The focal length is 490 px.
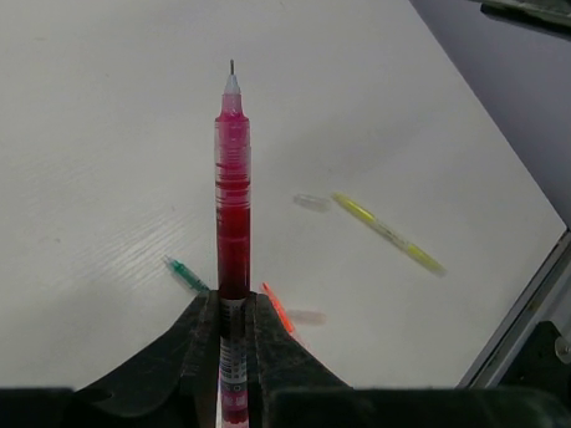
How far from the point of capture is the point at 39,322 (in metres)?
0.299

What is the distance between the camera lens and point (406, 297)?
46.7 cm

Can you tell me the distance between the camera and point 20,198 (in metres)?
0.321

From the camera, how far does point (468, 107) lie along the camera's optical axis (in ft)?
2.080

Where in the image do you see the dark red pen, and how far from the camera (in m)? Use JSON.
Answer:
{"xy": [233, 192], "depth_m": 0.135}

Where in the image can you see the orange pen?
(278,307)

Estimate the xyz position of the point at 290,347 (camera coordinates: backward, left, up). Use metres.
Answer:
(-0.097, -0.001, -0.027)

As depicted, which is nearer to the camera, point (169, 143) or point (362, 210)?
point (169, 143)

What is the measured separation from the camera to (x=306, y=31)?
0.528 metres

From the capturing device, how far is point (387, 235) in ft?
1.584

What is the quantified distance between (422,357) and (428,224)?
141 mm

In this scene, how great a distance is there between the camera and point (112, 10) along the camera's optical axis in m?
0.413

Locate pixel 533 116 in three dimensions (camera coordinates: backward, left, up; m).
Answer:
(-0.673, -0.326, 0.128)

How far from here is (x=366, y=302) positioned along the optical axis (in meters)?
0.440

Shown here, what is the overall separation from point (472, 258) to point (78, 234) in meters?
0.404

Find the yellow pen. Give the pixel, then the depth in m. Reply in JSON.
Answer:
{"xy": [391, 235], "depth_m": 0.484}

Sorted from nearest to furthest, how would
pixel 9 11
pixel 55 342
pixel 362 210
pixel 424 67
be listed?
pixel 55 342
pixel 9 11
pixel 362 210
pixel 424 67

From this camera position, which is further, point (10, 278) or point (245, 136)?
point (10, 278)

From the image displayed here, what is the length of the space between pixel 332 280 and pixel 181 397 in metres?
0.364

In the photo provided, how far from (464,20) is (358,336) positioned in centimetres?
46.9
